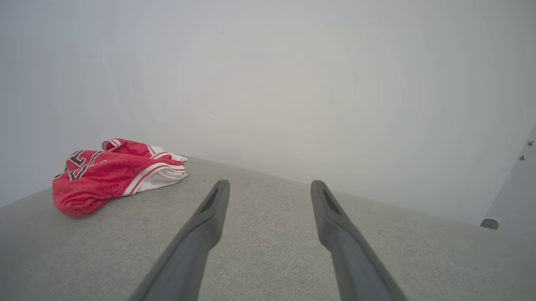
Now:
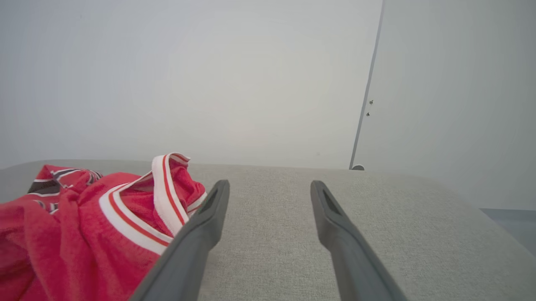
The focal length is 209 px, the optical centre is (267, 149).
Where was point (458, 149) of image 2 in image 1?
out of view
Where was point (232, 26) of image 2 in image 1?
[363, 40]
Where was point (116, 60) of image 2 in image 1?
[238, 70]
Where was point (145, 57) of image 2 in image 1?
[265, 69]
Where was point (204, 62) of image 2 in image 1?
[323, 77]
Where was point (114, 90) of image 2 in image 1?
[231, 97]
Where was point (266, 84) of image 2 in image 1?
[391, 106]
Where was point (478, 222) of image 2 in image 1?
out of view
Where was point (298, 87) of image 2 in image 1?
[434, 114]
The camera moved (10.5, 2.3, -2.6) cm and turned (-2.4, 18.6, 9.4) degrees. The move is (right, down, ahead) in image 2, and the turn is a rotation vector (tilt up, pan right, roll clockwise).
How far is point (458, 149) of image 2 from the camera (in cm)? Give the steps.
In image 1: out of view, so can't triangulate
Depth by eye ≈ 67.5 cm
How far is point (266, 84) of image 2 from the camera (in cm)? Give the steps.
In image 1: (391, 106)
Lens distortion: small
Without the rotation = (391, 106) rotated by (2.4, -18.6, -9.4) degrees = (305, 90)
Shift in x = 305 − 266 = 39 px
Pixels from centre = 305 − 267 = 38 px
Depth = (focal length × move right − pixels from centre × move ahead) ÷ shift = (209 × 10.5 − 38 × (-2.6)) ÷ 39 = (2194.5 − (-98.8)) ÷ 39 = 2293.3 ÷ 39 = 58.8 cm
